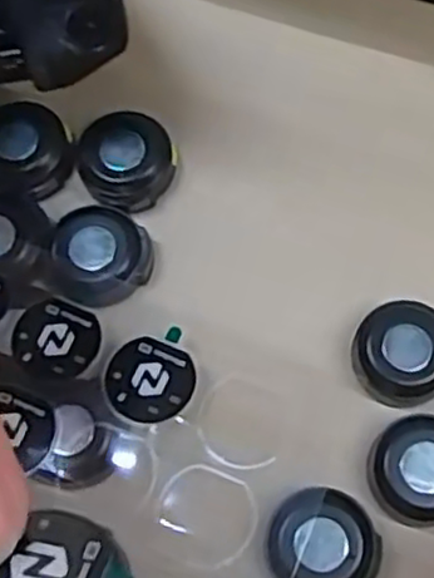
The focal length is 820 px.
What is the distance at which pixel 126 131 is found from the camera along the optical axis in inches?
10.08

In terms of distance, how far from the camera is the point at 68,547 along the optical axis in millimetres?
147

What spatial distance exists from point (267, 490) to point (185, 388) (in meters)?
0.036

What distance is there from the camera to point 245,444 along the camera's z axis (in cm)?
22.4

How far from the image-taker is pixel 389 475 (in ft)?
0.712

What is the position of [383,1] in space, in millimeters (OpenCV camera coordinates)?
(57, -98, 277)

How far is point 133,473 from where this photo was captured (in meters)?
0.221

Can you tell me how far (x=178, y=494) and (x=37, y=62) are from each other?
0.392ft

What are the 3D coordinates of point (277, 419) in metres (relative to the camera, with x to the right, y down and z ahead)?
(0.017, 0.036, 0.228)

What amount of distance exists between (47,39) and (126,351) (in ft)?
0.280

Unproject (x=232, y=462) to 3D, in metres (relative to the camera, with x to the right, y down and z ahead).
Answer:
(0.005, 0.046, 0.221)

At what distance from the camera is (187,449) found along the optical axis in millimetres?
223

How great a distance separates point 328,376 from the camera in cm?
23.7

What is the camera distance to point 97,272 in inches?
9.56

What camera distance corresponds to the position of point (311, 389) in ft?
0.768

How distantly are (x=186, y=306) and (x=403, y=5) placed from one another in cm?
12.8
